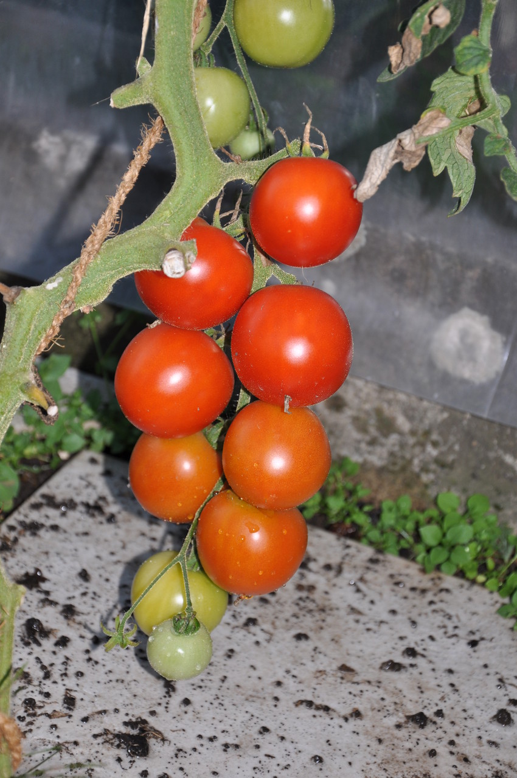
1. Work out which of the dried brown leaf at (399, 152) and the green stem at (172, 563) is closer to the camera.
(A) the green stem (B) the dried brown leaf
(B) the dried brown leaf
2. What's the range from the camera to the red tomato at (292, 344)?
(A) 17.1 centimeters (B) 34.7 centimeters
(B) 34.7 centimeters
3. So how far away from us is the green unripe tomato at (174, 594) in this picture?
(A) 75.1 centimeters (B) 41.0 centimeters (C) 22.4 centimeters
(B) 41.0 centimeters
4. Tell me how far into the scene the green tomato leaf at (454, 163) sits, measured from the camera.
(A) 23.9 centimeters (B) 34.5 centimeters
(B) 34.5 centimeters
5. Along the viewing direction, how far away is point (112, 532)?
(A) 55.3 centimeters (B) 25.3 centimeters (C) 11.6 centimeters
(A) 55.3 centimeters
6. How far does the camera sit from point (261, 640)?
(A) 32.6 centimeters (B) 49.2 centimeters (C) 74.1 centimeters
(B) 49.2 centimeters
